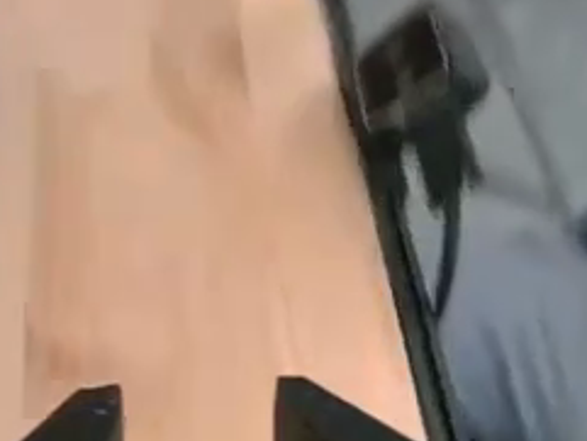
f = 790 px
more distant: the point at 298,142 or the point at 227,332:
The point at 298,142
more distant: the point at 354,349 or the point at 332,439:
The point at 354,349
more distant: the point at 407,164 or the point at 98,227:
The point at 407,164
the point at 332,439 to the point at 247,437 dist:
162 mm
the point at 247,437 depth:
240 mm
